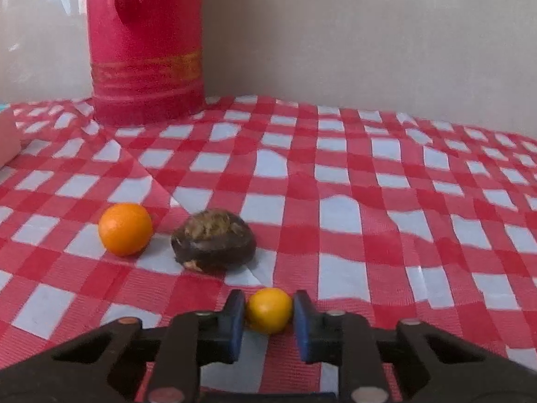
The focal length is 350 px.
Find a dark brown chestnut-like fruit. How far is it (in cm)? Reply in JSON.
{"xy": [213, 240], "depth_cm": 17.9}
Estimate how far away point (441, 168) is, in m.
0.314
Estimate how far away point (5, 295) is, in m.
0.161
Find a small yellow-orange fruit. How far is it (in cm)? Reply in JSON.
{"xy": [270, 310], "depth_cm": 14.0}
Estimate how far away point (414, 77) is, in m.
0.433
